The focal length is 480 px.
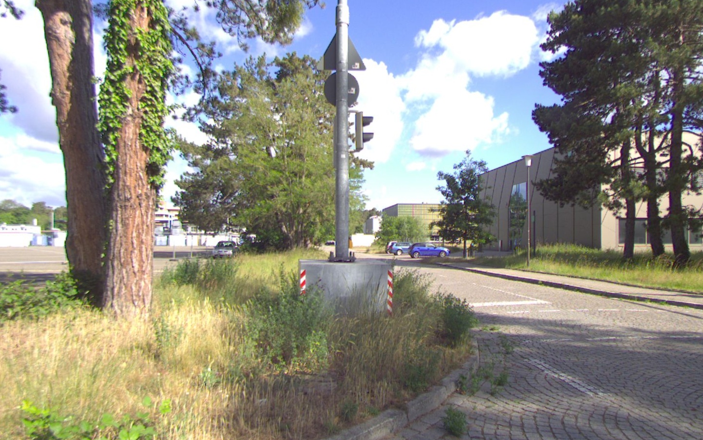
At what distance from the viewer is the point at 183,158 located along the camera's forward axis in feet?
146

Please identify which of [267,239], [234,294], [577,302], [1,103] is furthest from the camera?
[267,239]

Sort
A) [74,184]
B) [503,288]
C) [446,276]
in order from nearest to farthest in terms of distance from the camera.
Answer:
[74,184] < [503,288] < [446,276]

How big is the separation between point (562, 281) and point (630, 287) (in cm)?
244

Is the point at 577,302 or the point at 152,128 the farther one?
the point at 577,302

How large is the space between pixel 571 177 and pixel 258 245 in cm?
2352

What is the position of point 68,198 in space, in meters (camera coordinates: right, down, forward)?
(-4.51, -0.33, 7.75)

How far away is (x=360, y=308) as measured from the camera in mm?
6981

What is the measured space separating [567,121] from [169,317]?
2435 cm

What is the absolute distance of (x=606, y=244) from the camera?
127ft

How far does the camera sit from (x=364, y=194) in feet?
124

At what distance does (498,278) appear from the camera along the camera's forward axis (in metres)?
19.7

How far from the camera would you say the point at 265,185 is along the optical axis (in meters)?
38.2

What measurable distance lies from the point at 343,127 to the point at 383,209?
59877mm

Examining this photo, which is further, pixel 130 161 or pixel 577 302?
pixel 577 302

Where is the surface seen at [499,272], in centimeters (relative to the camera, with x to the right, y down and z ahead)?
(683, 234, 2228)

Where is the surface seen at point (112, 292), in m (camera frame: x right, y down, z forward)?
(-3.44, 1.00, 6.96)

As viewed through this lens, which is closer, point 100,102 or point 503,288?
point 100,102

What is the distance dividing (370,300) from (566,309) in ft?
18.6

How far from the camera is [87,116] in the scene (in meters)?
7.74

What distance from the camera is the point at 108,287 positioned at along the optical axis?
695 centimetres

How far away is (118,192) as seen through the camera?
22.8 feet

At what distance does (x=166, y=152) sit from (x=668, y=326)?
880 cm
